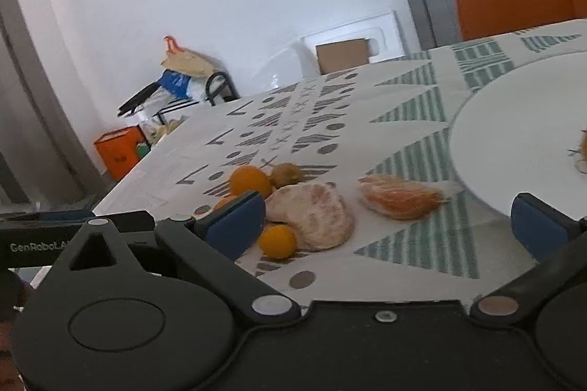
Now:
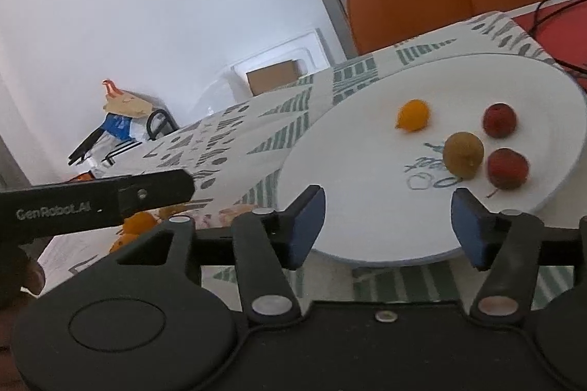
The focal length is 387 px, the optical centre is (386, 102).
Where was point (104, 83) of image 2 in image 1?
[166, 39]
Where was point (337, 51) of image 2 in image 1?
[412, 35]
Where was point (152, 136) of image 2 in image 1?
[209, 97]
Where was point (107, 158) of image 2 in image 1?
[158, 114]
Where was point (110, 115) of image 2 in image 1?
[168, 72]
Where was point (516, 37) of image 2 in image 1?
out of view
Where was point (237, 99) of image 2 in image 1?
[304, 71]
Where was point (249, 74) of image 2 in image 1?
[318, 47]
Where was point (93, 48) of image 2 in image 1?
[158, 4]
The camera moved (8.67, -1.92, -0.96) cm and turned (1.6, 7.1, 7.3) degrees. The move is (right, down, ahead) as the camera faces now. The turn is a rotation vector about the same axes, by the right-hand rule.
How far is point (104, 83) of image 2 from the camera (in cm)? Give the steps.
In image 1: (166, 39)
Lens distortion: too large to triangulate
Estimated depth ≈ 167.0 cm
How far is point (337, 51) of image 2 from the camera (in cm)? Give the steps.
In image 1: (412, 35)
Lens distortion: small
Without the rotation = (412, 35) rotated by (-1.6, -7.1, -7.3) degrees = (356, 46)
Shift in x = 356 − 337 = 19 px
Pixels from centre = 356 − 386 = -30 px
Depth = (focal length × move right − pixels from centre × move ahead) / shift = (387 × 8.67 − (-30) × (-0.96)) / 19 = (3355.29 − 28.8) / 19 = 3326.49 / 19 = 175.1 cm
